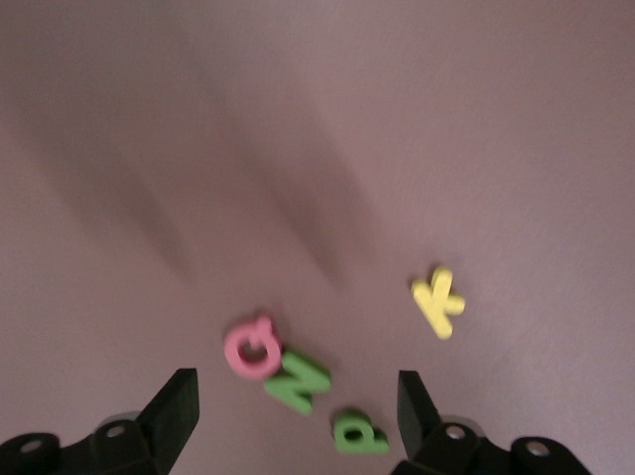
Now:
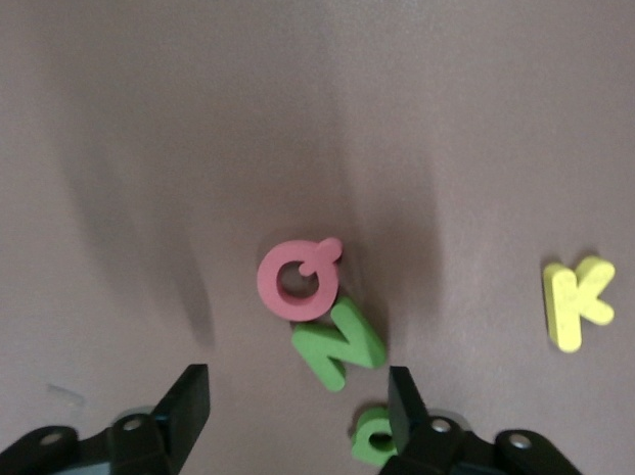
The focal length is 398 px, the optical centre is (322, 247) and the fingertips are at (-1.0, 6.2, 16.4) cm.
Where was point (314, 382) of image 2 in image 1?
[290, 412]
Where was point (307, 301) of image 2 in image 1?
[264, 363]
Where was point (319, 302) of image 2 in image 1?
[272, 361]
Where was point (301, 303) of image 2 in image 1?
[260, 366]
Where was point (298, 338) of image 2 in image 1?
[269, 387]
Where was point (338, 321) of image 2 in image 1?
[290, 368]
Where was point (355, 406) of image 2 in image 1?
[327, 416]
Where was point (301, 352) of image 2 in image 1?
[274, 396]
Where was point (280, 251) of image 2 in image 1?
[233, 338]
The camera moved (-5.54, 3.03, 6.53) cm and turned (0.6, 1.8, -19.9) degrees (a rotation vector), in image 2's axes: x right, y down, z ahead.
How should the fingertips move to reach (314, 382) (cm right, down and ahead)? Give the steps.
Same point in image 1: (290, 412)
Lens distortion: small
Corrected for the turn = (290, 412) rotated by (-0.6, -1.8, 19.9) degrees = (222, 395)
Shift in x = 222 - 314 = -92 px
Pixels from centre = 222 - 322 = -100 px
Depth = (focal length × move right - pixels from centre × move ahead) / shift = (398 × (-5.54) - (-100) × 6.53) / (-92) = (-2204.92 - (-653)) / (-92) = -1551.92 / (-92) = 16.9 cm
Right of the camera = (x - centre x) × depth / focal length = (314 - 322) × 16.9 / 398 = -0.3 cm
Down from the camera = (y - centre y) × depth / focal length = (382 - 247) × 16.9 / 398 = 5.7 cm
From the fingertips = (right, down, depth) - fingertips = (-0.3, 5.7, 16.9) - (-1.0, 6.2, 16.4) = (0.7, -0.5, 0.5) cm
Would the fingertips close on that exact spot? yes
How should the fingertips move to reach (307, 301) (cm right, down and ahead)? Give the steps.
Same point in image 1: (264, 363)
Lens distortion: small
Corrected for the turn = (264, 363) rotated by (-0.6, -1.8, 19.9) degrees = (214, 339)
Shift in x = 214 - 307 = -93 px
Pixels from centre = 214 - 322 = -108 px
Depth = (focal length × move right - pixels from centre × move ahead) / shift = (398 × (-5.54) - (-108) × 6.53) / (-93) = (-2204.92 - (-705.24)) / (-93) = -1499.68 / (-93) = 16.1 cm
Right of the camera = (x - centre x) × depth / focal length = (307 - 322) × 16.1 / 398 = -0.6 cm
Down from the camera = (y - centre y) × depth / focal length = (301 - 247) × 16.1 / 398 = 2.2 cm
From the fingertips = (right, down, depth) - fingertips = (-0.6, 2.2, 16.1) - (-1.0, 6.2, 16.4) = (0.4, -4.0, -0.3) cm
Would the fingertips close on that exact spot? no
